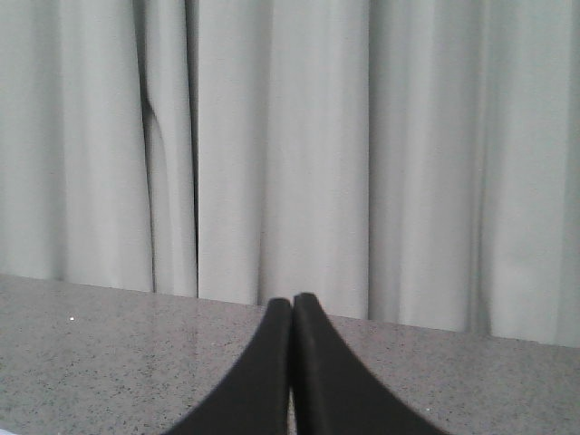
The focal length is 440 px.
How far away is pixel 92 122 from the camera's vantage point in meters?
0.70

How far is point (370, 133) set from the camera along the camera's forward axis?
629 millimetres

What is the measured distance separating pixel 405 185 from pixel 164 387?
0.39m

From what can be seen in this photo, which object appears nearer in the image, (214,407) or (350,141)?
(214,407)

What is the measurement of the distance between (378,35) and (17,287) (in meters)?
0.67

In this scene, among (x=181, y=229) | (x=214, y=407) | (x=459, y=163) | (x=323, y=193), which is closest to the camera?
(x=214, y=407)

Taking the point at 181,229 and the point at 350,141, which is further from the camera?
the point at 181,229

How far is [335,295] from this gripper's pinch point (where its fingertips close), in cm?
54.7

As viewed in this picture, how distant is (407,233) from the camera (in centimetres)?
62.4

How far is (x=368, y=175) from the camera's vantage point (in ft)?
2.07

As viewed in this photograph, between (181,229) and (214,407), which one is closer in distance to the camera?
(214,407)

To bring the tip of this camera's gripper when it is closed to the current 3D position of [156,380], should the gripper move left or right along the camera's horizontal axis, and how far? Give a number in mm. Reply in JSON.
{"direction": "left", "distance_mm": 145}

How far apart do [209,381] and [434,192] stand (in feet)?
1.21

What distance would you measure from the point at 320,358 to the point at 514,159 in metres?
0.59

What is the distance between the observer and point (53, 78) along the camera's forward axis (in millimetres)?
724

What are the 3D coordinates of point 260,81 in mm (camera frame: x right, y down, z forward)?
(-48, -186, 652)

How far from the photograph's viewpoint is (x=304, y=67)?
25.01 inches

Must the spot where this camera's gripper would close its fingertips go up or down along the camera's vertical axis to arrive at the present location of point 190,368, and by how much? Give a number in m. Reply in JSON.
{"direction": "down", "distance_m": 0.146}

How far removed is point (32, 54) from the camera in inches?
27.54

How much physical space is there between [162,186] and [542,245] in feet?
1.81

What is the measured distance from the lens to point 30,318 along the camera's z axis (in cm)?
60.2

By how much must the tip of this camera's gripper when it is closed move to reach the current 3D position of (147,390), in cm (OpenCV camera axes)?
(-14.8, 15.1, 33.3)

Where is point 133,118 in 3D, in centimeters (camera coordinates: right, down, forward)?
(-24.5, -13.8, 68.4)

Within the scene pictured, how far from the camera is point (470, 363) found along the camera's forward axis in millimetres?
538

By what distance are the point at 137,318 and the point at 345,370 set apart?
59.9cm

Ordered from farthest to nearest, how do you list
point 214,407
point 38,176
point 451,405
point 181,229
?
point 38,176 > point 181,229 > point 451,405 > point 214,407

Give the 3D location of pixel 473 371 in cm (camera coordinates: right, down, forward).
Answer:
(21.0, 19.0, 52.1)
